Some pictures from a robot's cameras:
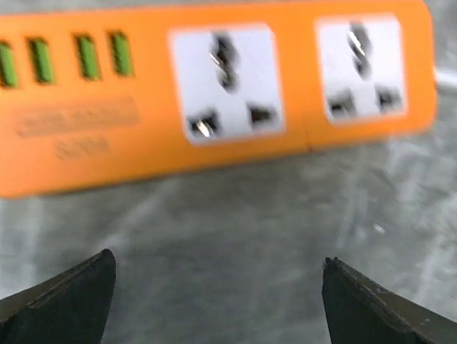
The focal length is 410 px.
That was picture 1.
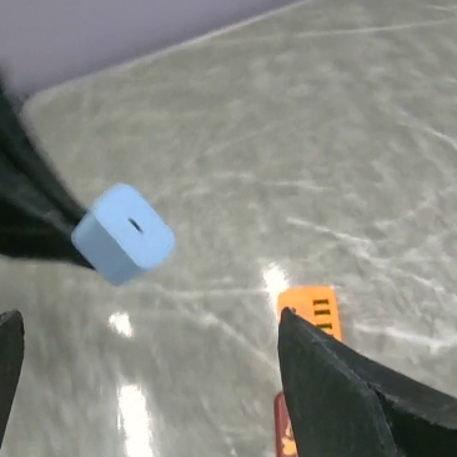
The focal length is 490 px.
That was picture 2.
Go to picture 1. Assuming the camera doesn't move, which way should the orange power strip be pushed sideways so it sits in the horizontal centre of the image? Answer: right
